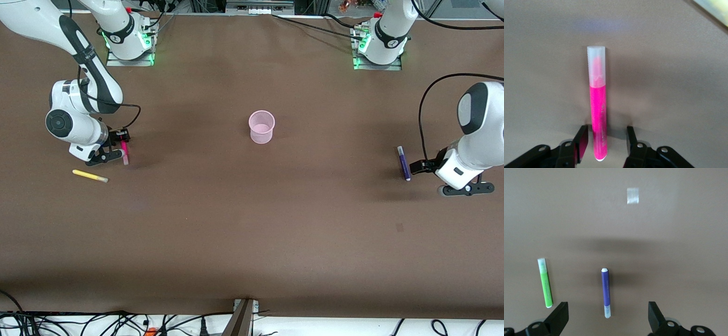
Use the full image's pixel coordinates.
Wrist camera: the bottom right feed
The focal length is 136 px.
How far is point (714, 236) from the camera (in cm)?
29.5
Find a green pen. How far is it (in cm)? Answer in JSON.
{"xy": [545, 282], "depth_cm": 33.6}
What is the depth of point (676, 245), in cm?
30.5
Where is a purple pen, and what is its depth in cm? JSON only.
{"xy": [606, 292], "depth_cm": 33.3}
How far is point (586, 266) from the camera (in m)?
0.329
